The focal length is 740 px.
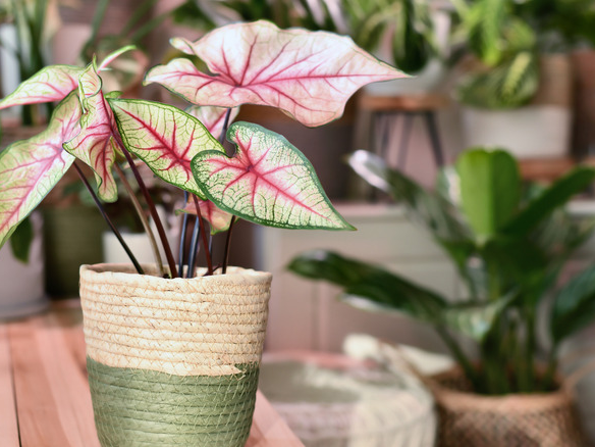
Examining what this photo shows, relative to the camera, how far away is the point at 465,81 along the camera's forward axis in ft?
6.31

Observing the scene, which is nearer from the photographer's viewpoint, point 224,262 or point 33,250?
point 224,262

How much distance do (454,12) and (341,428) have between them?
128cm

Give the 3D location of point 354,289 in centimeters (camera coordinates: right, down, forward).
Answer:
(11, 13, 144)

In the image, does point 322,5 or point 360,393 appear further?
point 322,5

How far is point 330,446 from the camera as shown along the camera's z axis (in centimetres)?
123

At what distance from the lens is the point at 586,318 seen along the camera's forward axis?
5.45 feet

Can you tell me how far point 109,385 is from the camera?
56 cm

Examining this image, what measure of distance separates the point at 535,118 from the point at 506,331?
58cm

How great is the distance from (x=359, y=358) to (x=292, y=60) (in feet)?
4.03

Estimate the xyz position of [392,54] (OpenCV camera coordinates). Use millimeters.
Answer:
(224, -397, 1743)

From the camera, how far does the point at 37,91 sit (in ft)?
1.75

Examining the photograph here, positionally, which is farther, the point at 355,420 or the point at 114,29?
the point at 114,29

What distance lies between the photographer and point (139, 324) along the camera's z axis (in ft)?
1.75

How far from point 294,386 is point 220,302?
3.04 ft

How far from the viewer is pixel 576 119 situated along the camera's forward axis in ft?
7.22

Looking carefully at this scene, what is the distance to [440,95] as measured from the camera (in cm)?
189

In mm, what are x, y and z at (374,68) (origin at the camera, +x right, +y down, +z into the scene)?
(53, -106, 509)

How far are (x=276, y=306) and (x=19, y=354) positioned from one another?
0.80m

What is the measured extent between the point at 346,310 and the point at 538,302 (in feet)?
1.48

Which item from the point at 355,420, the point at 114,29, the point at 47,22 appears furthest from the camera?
the point at 114,29

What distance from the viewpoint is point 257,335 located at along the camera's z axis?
1.85 ft

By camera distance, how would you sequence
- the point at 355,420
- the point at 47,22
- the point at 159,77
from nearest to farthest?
the point at 159,77 → the point at 355,420 → the point at 47,22
